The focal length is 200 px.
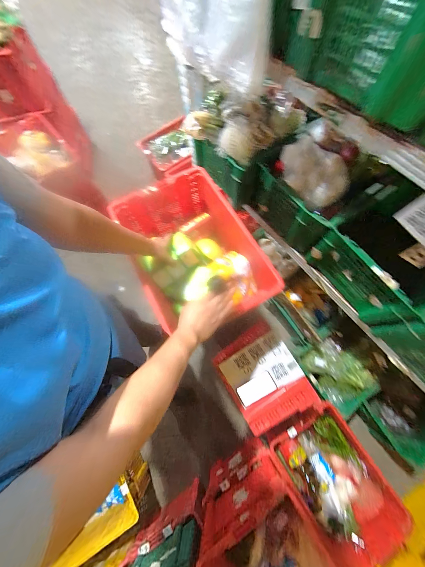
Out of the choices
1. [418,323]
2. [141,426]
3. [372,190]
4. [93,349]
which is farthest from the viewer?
[372,190]

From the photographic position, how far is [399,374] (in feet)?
4.134

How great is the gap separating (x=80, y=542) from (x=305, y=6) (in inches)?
78.10

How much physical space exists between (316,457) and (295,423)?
0.202m

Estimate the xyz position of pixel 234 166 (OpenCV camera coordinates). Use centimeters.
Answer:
(8.7, -44.9, 77.9)

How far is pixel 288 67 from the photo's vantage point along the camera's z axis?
522 millimetres

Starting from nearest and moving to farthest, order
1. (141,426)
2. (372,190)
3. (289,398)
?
(141,426), (372,190), (289,398)

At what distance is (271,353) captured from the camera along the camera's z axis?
86.2cm

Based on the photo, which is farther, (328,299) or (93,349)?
(328,299)

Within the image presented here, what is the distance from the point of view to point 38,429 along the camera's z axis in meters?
0.194

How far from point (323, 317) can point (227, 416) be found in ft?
2.939

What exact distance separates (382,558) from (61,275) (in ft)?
5.614

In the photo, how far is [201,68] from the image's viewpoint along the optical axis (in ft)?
1.910

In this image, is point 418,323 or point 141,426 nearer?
point 141,426

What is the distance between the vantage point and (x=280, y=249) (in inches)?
53.06

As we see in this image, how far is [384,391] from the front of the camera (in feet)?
4.193

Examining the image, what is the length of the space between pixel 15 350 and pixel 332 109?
76.2 centimetres

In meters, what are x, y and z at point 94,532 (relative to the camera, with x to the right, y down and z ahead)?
(-0.549, 1.155, 0.937)

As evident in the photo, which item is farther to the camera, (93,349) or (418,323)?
(418,323)

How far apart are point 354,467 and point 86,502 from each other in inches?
54.57

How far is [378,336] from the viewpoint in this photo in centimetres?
80.5

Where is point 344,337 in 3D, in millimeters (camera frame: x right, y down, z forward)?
(818, 337, 1256)

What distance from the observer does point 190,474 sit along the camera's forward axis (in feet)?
3.681
